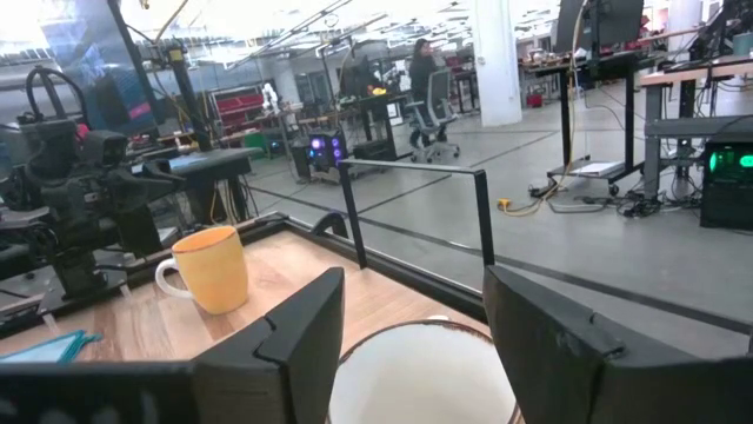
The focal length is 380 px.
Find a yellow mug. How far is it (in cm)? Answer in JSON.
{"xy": [207, 260], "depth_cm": 48.6}
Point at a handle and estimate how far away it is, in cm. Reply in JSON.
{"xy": [162, 284], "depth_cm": 54.9}
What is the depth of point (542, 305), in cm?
7.8
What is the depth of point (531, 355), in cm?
7.9
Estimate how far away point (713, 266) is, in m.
1.757
